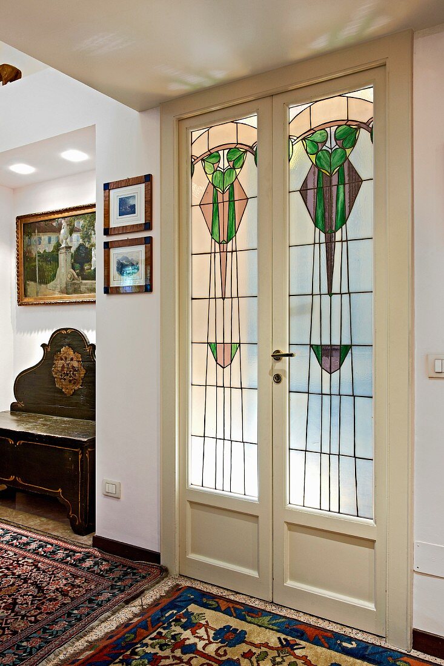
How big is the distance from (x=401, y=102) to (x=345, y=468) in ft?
5.14

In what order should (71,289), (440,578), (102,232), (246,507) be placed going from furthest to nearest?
(71,289) > (102,232) > (246,507) > (440,578)

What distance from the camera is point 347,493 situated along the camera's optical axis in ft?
6.90

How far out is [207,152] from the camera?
248 cm

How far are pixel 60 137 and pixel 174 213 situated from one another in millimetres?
1035

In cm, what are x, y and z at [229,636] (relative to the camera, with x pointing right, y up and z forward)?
(3, -127, 199)

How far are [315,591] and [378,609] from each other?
10.8 inches

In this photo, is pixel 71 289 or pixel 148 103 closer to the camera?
pixel 148 103

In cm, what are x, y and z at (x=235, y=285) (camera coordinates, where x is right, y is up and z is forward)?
(7, 24, 240)

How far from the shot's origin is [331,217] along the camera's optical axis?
2.15 metres

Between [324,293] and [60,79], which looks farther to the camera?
[60,79]

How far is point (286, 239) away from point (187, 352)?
78 cm

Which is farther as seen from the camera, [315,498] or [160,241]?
[160,241]

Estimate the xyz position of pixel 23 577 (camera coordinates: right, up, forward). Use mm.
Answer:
(-1029, -1270, 2475)

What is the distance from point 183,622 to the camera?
2.08m

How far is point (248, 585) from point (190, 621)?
0.35 m

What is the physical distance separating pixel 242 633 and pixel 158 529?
756 mm

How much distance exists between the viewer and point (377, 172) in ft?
6.63

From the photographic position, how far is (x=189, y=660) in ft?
6.06

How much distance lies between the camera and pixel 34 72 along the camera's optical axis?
323cm

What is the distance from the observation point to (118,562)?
2619mm

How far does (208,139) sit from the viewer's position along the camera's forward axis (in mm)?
2480

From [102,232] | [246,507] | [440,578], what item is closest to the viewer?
[440,578]
